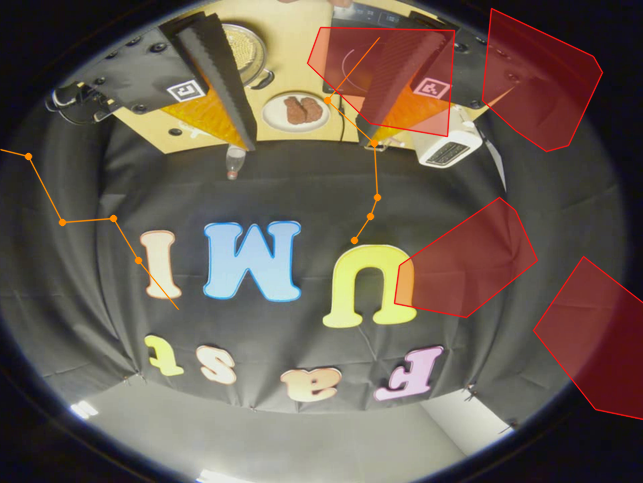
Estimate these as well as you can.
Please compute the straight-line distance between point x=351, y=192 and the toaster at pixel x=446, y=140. 36 cm
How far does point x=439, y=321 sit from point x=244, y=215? 82 cm
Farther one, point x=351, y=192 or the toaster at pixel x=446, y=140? point x=351, y=192
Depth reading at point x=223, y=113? 8 cm
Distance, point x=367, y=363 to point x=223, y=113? 89 cm
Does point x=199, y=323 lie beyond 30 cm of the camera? yes
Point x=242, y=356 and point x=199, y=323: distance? 22 cm
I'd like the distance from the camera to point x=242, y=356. 67 cm
